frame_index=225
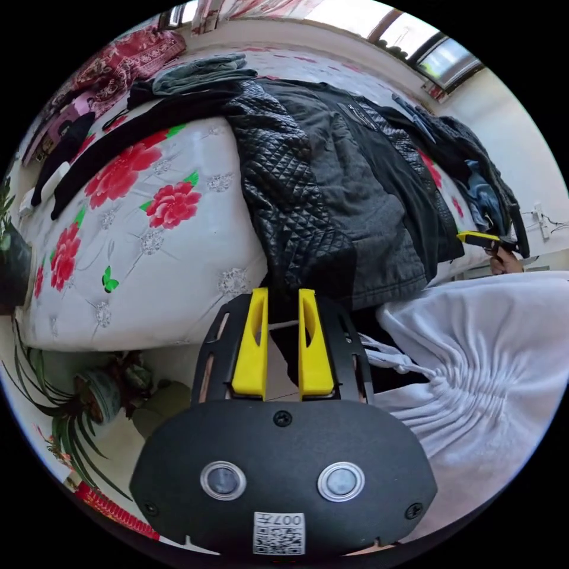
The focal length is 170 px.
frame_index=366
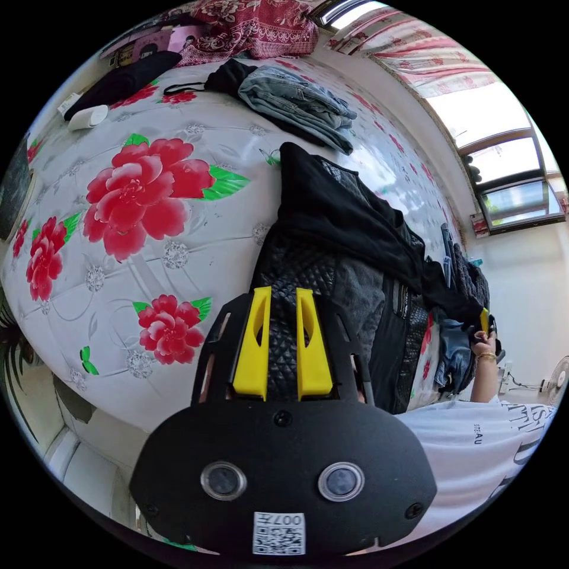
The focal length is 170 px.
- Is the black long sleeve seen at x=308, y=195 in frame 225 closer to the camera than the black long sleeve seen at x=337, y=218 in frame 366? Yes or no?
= Yes.
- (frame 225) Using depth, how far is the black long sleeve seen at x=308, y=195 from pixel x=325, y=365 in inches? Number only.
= 8
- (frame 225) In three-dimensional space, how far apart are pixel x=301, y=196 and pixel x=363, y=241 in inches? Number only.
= 4
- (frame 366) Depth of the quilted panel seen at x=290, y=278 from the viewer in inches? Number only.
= 9
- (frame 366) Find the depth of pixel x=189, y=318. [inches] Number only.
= 7
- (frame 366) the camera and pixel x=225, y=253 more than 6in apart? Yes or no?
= Yes.
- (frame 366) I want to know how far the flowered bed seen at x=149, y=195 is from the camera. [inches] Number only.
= 6
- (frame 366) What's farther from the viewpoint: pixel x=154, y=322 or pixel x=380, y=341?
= pixel x=380, y=341
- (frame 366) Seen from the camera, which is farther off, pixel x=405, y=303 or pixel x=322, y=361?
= pixel x=405, y=303
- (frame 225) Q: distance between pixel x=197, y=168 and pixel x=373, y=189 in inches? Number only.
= 11
